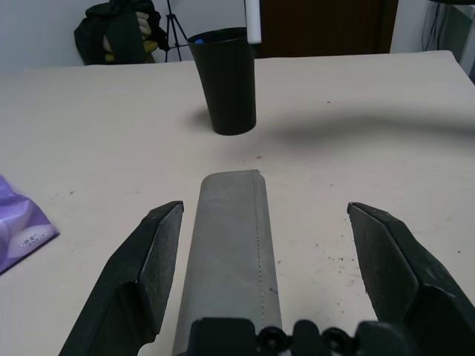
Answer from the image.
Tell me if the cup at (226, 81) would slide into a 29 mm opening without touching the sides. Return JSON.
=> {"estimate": false}
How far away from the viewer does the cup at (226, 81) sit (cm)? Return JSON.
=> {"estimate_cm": 32.8}
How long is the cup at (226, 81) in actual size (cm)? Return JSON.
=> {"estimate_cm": 13.5}
